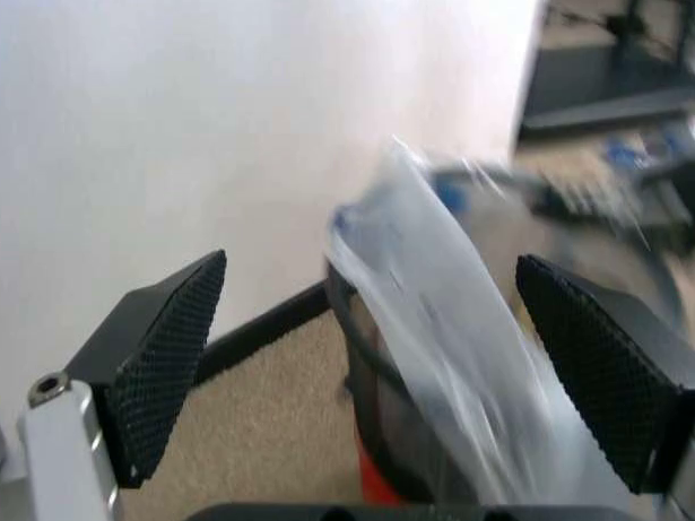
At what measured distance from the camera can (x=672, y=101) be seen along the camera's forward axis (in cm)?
107.5

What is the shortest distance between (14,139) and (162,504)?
34.9 cm

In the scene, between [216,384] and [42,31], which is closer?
[42,31]

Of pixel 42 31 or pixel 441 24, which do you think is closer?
pixel 42 31

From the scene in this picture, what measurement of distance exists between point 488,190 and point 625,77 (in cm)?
119.6

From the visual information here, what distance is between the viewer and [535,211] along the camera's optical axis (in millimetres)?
341

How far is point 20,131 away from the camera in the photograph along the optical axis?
13.01 inches

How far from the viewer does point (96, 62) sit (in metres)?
0.343

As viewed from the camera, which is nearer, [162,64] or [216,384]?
[162,64]

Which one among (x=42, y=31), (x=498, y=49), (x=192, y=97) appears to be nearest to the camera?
(x=42, y=31)

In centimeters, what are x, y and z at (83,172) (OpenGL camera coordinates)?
(-27.1, 6.8, -37.1)

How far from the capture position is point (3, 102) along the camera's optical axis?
1.040 ft

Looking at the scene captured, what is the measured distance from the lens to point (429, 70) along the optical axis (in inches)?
23.35

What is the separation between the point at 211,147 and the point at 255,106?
65 millimetres

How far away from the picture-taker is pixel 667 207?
0.253m

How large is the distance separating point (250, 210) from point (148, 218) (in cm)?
12.6

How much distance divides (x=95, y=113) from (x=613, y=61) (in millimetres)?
1543

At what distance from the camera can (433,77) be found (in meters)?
0.601

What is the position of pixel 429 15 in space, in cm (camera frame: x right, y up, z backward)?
(12.3, 27.3, -54.9)

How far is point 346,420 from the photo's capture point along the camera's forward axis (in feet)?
1.767

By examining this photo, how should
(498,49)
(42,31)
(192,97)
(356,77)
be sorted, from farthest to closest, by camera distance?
(498,49), (356,77), (192,97), (42,31)

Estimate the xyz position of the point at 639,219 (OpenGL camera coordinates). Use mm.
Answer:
(206, 22, -261)

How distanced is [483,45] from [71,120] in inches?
23.84
